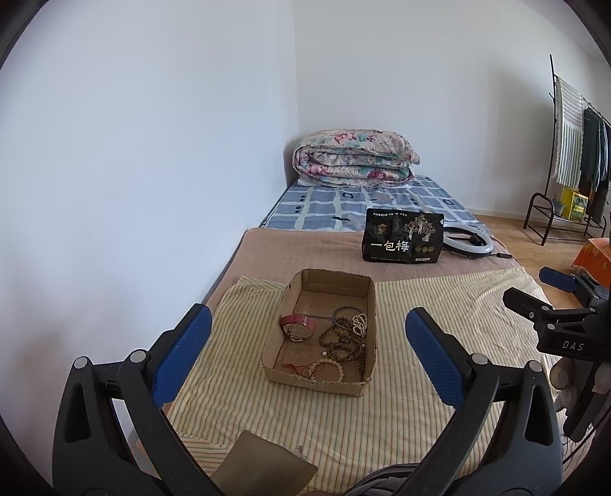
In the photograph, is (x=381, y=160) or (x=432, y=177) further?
(x=432, y=177)

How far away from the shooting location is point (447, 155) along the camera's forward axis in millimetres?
1585

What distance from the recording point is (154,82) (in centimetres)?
28.7

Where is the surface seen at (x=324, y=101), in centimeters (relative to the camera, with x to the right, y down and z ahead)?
(13.7, -104.4, 153.8)

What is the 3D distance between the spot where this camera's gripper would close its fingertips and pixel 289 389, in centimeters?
29.7

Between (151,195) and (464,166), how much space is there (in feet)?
6.920

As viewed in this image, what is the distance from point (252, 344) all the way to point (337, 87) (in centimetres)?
173.8

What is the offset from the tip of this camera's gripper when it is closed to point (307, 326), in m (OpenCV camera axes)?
(0.004, 0.116, 0.271)

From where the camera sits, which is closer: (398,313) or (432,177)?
(398,313)

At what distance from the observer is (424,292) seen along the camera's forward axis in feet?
1.715

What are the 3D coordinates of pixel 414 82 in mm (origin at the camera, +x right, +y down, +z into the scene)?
(828, -1204, 1355)

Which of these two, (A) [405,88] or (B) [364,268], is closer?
(B) [364,268]

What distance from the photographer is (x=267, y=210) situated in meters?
1.032

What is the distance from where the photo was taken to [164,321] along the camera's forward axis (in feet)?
1.281

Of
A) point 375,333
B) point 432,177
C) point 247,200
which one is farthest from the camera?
point 432,177

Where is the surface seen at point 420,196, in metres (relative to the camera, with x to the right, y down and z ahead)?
(0.640, -0.250, 1.199)

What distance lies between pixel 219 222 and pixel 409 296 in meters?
0.530

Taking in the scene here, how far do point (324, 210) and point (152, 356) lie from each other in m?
0.992

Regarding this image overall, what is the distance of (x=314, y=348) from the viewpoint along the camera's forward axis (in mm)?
407

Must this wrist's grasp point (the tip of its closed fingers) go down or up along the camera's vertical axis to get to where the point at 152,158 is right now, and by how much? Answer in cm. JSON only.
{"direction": "up", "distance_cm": 18.4}

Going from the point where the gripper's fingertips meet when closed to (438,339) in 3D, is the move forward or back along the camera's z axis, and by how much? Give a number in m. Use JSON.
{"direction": "back", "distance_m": 0.051}

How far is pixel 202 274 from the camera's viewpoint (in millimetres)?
541

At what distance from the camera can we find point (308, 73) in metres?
1.439

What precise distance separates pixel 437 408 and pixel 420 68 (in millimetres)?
2004

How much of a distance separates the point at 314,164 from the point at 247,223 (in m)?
0.660

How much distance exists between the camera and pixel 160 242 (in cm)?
38.7

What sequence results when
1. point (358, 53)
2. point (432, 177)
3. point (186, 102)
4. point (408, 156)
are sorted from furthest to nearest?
point (432, 177) → point (358, 53) → point (408, 156) → point (186, 102)
